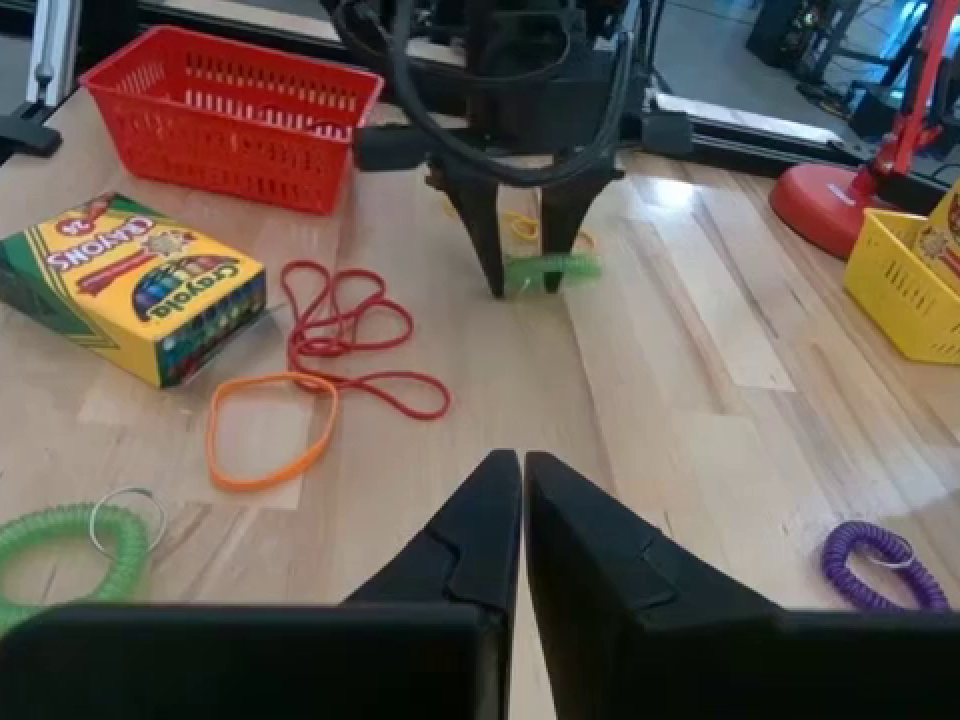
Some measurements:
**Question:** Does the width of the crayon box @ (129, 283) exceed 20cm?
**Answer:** No

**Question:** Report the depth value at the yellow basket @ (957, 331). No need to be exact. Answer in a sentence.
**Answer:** The yellow basket @ (957, 331) sits 41cm from the camera.

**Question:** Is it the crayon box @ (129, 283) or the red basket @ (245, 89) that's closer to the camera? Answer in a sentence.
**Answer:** When the crayon box @ (129, 283) and the red basket @ (245, 89) are compared by distance to the camera, the closer is the crayon box.

